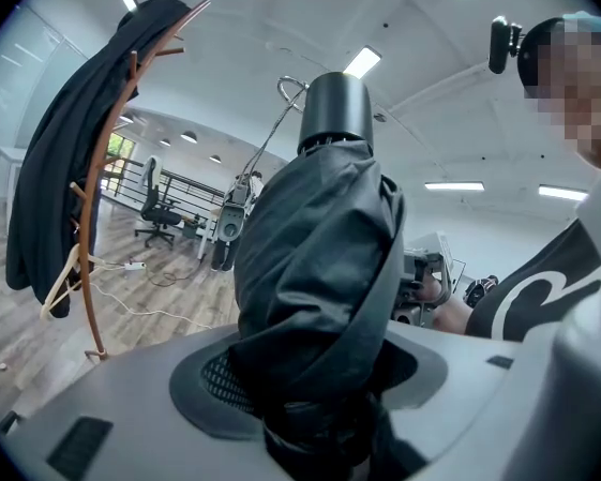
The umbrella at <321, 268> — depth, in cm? 6.9
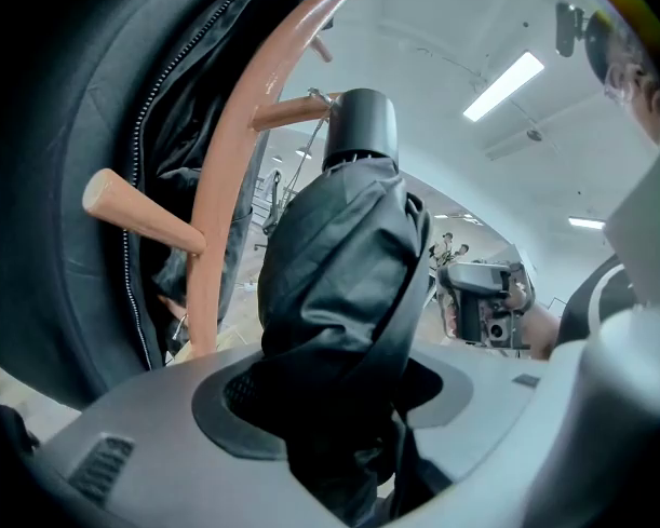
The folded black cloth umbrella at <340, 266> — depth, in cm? 6.7
